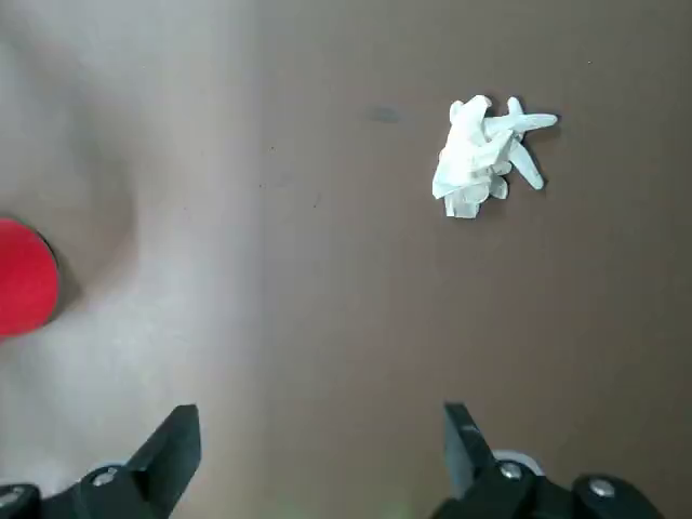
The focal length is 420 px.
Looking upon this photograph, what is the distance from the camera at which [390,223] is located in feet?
1.937

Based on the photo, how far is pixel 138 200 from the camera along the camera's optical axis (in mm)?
611

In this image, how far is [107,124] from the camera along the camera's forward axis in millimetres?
600

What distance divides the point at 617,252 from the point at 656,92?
213mm

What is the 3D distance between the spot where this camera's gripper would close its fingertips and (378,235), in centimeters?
45.1

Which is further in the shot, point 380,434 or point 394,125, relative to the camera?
point 380,434

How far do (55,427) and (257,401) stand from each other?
0.338 meters

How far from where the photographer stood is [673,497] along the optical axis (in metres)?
0.611

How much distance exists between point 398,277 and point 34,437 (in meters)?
0.641

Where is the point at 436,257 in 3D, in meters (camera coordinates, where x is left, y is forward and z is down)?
(-0.125, 0.592, -0.005)

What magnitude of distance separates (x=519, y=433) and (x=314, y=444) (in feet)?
1.011

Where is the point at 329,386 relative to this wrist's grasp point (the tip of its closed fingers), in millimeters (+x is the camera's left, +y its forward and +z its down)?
(19, 472, 133)

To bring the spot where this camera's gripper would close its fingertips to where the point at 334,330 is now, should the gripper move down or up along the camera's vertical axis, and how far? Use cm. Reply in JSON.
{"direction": "down", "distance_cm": 4.7}

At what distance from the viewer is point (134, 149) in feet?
1.974

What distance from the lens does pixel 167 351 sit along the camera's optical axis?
638 mm

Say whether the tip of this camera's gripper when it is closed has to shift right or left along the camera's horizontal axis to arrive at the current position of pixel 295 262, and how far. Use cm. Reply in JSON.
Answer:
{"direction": "left", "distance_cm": 6.6}

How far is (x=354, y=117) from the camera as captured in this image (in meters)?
0.575

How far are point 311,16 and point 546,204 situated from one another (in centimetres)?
40.9

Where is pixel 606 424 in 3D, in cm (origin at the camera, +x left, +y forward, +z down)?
(-37.7, 60.5, 23.8)

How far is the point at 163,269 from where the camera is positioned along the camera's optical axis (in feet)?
2.040

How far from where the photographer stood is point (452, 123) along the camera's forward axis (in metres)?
0.565

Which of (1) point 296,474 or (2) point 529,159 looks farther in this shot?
(1) point 296,474

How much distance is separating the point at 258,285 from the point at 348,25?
0.382 m

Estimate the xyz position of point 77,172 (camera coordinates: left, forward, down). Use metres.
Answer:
(0.398, 0.612, -0.131)

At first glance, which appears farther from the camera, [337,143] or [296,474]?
[296,474]
